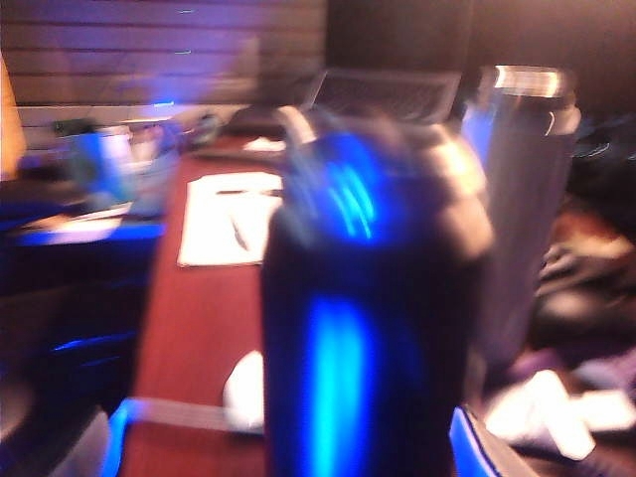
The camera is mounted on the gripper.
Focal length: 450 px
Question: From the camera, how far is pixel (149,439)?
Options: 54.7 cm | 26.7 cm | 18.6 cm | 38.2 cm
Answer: 26.7 cm

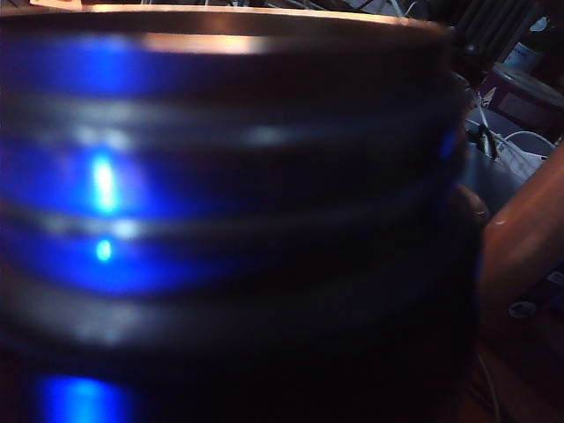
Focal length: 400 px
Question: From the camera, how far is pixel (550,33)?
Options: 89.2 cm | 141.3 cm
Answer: 89.2 cm

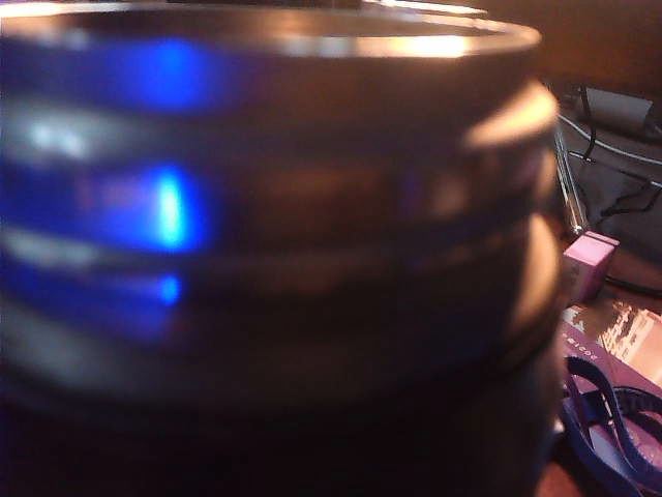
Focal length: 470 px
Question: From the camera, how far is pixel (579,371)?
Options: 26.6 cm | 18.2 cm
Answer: 26.6 cm

